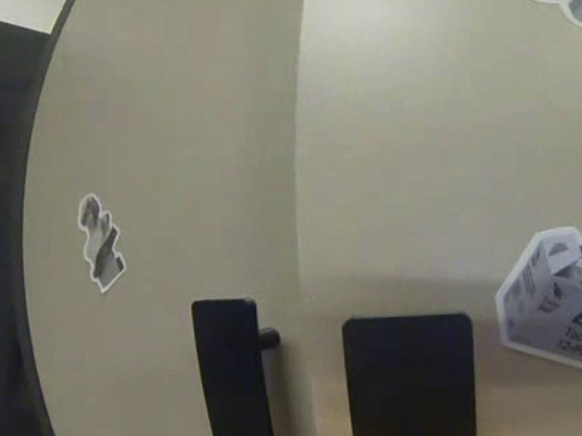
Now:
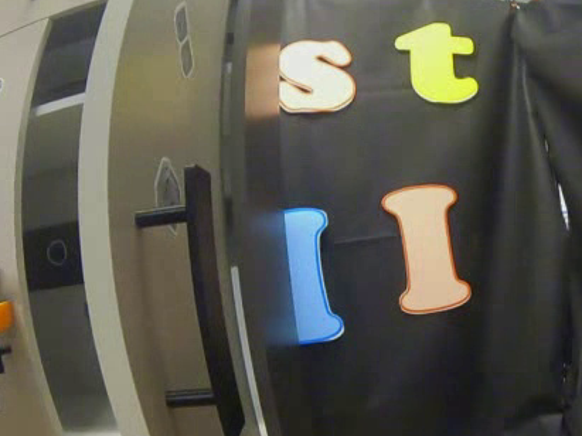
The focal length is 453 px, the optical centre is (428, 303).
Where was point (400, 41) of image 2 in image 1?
out of view
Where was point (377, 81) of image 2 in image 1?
out of view
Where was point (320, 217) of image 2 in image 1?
out of view
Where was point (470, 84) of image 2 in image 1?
out of view
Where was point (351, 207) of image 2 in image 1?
out of view
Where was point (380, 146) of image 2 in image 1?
out of view
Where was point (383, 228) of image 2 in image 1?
out of view
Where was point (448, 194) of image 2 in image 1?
out of view
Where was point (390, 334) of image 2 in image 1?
out of view
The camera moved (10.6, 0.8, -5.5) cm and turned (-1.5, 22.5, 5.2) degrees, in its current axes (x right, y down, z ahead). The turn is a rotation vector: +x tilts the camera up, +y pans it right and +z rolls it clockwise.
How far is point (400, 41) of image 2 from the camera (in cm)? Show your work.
Match in image 1: out of view, so can't triangulate
Estimated depth ≈ 34.1 cm
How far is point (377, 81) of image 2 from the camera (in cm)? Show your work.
Match in image 1: out of view, so can't triangulate
Estimated depth ≈ 34.2 cm
